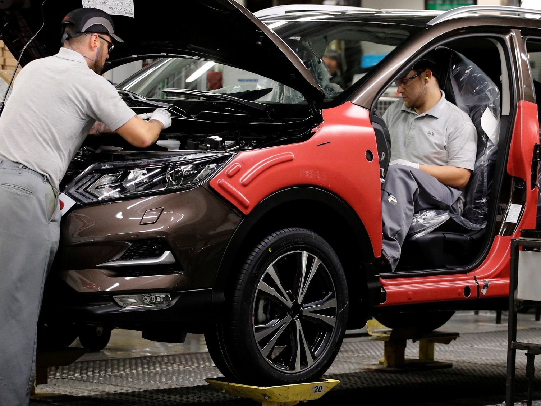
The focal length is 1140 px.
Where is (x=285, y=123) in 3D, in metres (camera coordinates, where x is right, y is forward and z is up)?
(0.08, 5.85, 0.41)

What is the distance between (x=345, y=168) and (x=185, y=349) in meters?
3.14

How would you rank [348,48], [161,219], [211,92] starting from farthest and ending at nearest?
[348,48], [211,92], [161,219]

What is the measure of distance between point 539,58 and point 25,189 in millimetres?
4406

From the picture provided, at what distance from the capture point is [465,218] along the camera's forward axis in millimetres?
6856

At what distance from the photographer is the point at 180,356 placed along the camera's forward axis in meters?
8.16

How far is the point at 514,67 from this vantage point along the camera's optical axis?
22.1ft

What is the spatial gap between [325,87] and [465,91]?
3.88 feet

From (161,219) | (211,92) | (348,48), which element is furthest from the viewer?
(348,48)

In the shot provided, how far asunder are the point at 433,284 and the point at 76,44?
7.59 ft

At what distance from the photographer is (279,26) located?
664 centimetres

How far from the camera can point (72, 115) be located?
5438mm

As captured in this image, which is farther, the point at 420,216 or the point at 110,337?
the point at 110,337

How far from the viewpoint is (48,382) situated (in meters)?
6.96

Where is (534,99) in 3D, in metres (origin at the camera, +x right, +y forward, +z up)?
(1.59, 6.83, 0.63)

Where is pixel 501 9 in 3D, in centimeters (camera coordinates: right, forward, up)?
(139, 683, 116)

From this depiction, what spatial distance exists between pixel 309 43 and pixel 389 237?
1.26m

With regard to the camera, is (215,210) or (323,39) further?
(323,39)

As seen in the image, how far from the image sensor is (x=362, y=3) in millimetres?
17757

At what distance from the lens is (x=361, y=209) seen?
591cm

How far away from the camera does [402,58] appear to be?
6.22 meters

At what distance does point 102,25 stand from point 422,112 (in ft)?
7.33
